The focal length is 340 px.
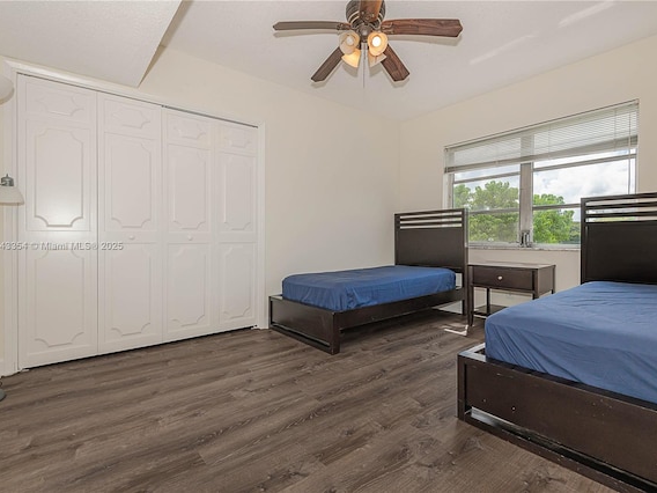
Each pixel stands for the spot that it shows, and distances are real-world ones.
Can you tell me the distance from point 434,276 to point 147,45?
326cm

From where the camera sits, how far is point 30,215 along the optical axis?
2.62 meters

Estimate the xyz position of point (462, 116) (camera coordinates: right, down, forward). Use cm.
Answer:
(171, -166, 420)

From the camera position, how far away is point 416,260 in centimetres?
455

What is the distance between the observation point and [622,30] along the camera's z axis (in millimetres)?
2659

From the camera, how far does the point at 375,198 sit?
15.6ft

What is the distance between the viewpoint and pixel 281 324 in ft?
11.6

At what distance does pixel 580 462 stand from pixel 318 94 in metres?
4.00

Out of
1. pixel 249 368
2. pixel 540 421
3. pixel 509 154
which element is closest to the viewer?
pixel 540 421

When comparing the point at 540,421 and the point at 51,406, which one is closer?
the point at 540,421

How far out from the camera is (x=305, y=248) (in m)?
4.05

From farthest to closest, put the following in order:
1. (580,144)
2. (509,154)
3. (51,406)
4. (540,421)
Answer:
(509,154) > (580,144) > (51,406) > (540,421)

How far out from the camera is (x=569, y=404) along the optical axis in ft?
4.49

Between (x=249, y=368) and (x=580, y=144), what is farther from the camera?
(x=580, y=144)

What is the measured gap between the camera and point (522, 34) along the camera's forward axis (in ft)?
8.94

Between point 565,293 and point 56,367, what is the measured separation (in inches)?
148

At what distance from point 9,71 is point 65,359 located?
2174 mm

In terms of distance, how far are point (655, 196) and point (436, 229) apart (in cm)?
213

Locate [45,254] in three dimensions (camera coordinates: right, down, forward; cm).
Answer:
(-216, 6, 268)

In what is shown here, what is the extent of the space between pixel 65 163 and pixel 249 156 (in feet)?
5.08

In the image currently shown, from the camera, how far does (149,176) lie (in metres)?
3.08

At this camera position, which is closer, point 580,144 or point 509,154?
point 580,144

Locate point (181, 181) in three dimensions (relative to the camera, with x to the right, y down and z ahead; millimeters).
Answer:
(-1388, -619, 3249)
